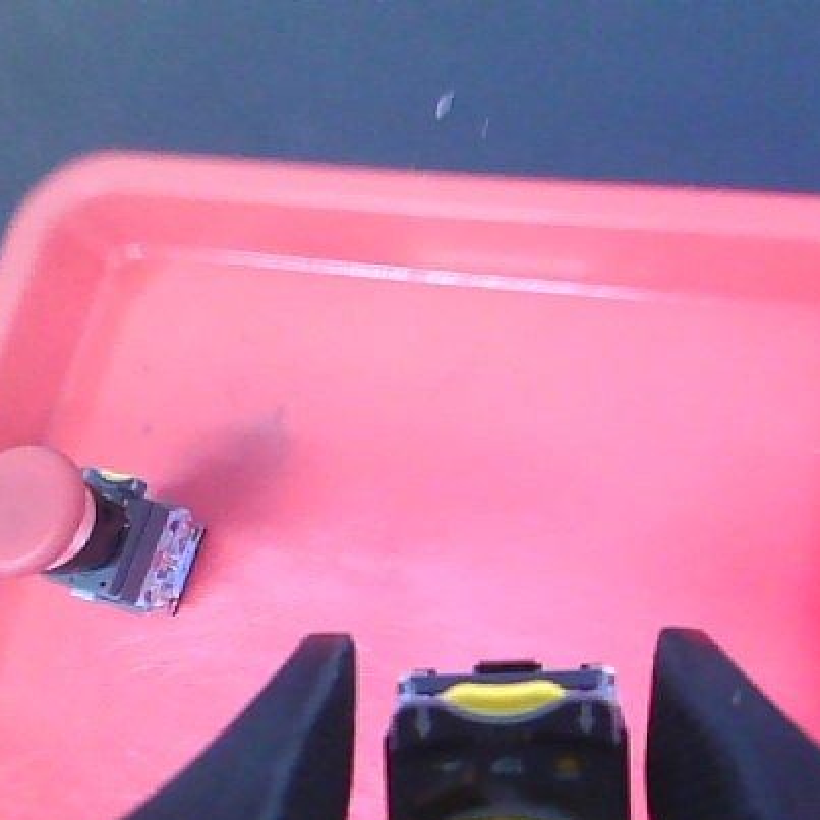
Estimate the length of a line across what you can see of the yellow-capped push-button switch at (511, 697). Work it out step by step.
Actual span ≈ 1.3 cm
Edge pixels: (448, 700), (564, 696)
Apparent span = √((564 - 448)² + (700 - 696)²) = 116 px
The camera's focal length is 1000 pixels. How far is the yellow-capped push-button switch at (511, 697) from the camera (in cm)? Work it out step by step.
Depth = focal length × actual span / apparent span = 1000 × 1.3 / 116 = 11.2 cm
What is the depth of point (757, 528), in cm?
31.9
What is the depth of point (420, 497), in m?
0.342
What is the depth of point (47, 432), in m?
0.374
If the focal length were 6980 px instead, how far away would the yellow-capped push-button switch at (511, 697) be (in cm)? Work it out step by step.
Depth = focal length × actual span / apparent span = 6980 × 1.3 / 116 = 78.2 cm
